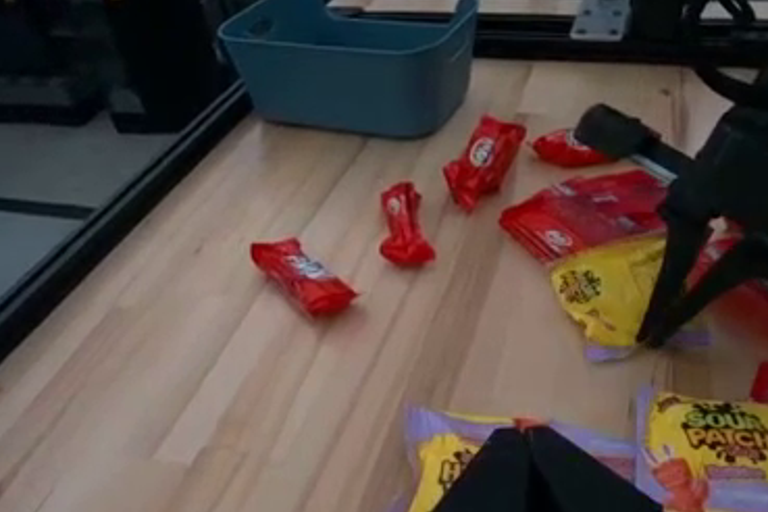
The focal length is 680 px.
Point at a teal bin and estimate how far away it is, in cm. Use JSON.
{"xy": [363, 75], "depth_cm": 52.5}
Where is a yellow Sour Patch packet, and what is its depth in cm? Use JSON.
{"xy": [604, 277], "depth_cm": 40.2}
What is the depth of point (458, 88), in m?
0.584
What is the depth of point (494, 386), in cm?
36.3
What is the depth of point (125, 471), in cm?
33.8
